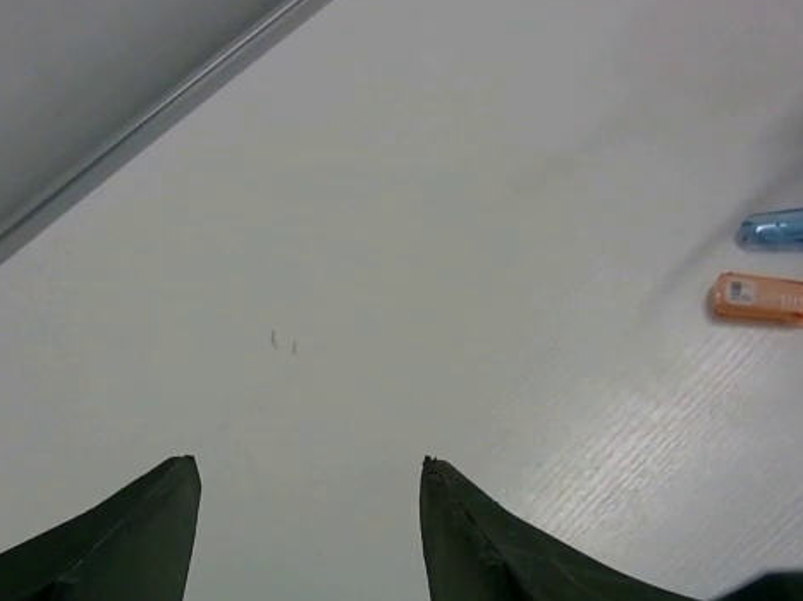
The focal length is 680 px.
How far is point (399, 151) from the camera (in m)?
0.496
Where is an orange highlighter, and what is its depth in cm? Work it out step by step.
Position in the image: (741, 296)
Endpoints: (791, 323), (795, 282)
Size in pixels = sqrt((795 - 791)^2 + (323 - 282)^2) = 41 px
True size ≈ 2.4 cm
Depth = focal length * true size / size in pixels = 680 * 2.4 / 41 = 39.8 cm
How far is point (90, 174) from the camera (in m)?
0.566
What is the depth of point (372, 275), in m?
0.464
